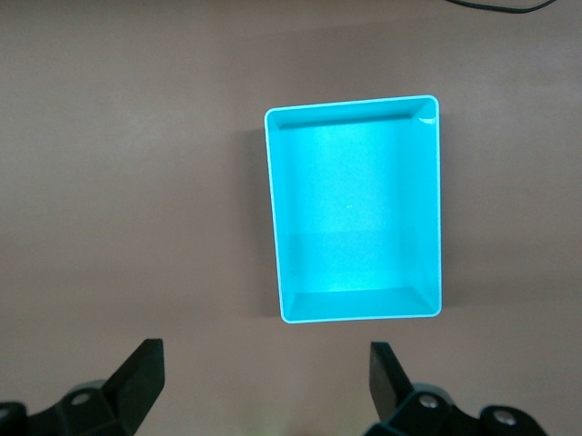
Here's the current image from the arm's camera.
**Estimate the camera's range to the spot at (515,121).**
From the lens, the spot at (515,121) is about 58.0 cm away.

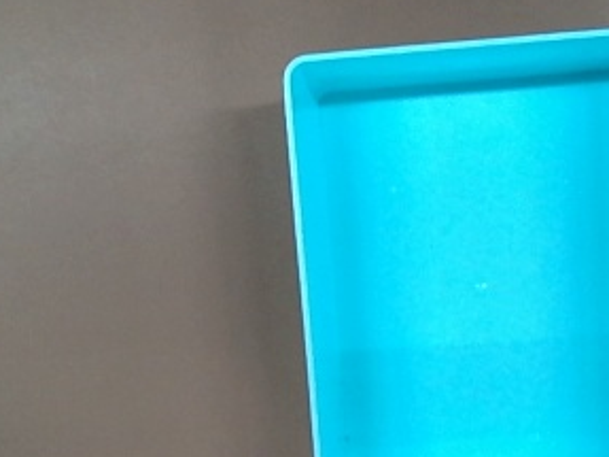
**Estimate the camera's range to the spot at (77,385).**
From the lens, the spot at (77,385) is about 65.0 cm away.

